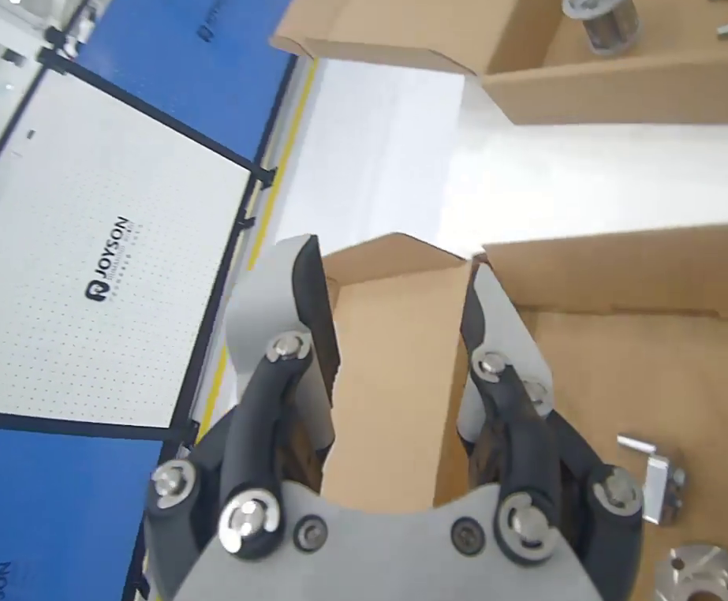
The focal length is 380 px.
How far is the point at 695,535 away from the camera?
0.20 meters

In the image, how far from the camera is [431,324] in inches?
11.59

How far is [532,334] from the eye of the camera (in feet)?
0.94

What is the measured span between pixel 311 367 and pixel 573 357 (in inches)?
9.19

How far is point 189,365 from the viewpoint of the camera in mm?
1846

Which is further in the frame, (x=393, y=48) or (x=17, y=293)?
(x=17, y=293)

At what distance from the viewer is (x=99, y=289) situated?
5.229 feet

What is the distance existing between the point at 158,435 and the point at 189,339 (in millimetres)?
444

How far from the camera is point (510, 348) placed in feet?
0.33

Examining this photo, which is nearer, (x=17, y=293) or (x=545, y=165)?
(x=545, y=165)

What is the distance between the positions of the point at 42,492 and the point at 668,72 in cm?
205.8

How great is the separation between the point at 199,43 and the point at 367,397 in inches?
79.50

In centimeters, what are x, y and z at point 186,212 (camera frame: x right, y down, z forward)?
(-87.0, -43.0, 182.5)

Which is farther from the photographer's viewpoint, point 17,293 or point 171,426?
point 171,426

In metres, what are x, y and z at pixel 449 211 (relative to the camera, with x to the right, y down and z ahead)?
(0.086, -0.089, 0.374)

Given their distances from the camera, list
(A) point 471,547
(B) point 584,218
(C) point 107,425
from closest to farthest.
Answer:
(A) point 471,547 → (B) point 584,218 → (C) point 107,425

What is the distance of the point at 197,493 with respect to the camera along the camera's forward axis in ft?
0.24

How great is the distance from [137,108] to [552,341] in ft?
6.39

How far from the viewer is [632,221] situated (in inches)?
10.03

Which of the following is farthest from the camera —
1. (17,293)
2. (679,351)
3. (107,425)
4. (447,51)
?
(107,425)

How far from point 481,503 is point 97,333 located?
6.241 ft

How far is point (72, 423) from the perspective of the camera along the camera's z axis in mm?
1507

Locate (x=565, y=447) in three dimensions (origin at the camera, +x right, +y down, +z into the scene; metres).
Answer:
(0.044, 0.032, 0.083)
